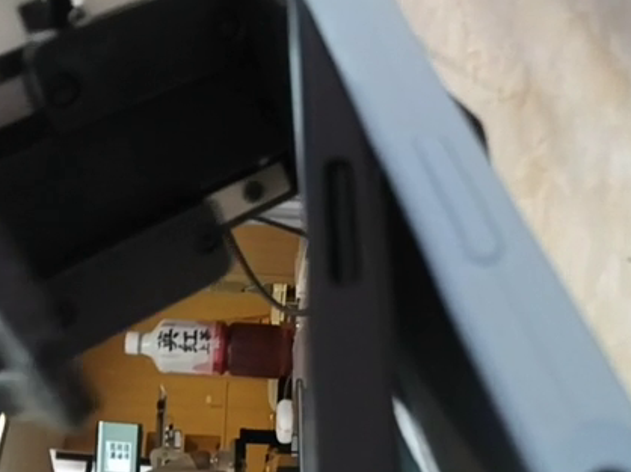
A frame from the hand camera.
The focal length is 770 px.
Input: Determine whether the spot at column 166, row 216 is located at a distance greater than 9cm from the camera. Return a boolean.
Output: True
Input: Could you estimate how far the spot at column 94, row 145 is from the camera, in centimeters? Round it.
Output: About 17cm.
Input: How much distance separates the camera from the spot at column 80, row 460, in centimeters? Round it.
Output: About 363cm.
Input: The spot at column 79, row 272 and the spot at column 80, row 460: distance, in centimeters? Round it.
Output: About 380cm.
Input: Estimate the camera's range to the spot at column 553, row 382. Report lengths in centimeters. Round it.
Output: About 7cm.
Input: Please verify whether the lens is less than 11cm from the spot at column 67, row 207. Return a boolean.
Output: False
